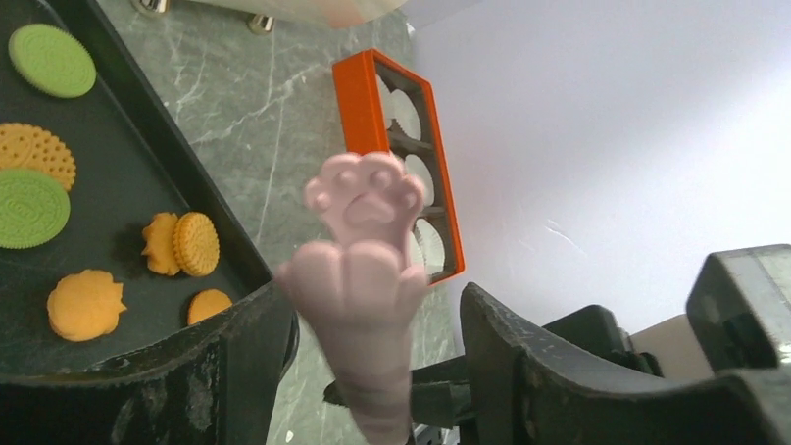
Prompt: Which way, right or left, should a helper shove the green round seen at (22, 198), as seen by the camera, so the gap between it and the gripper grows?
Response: left

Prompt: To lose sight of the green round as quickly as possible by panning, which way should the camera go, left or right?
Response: right

